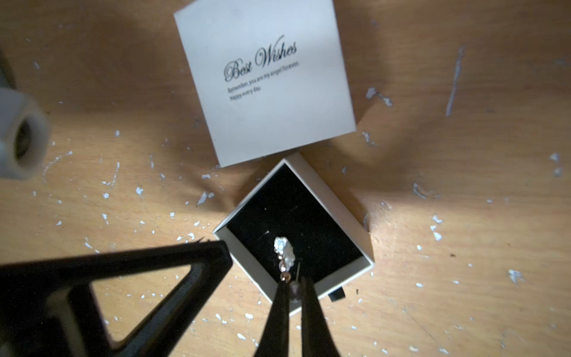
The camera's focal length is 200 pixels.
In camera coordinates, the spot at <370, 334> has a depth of 15.6 centimetres.
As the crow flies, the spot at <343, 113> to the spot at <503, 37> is 8.6 centimetres.
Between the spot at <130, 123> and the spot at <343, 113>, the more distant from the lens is the spot at <130, 123>.
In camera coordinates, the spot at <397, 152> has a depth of 12.1 centimetres.
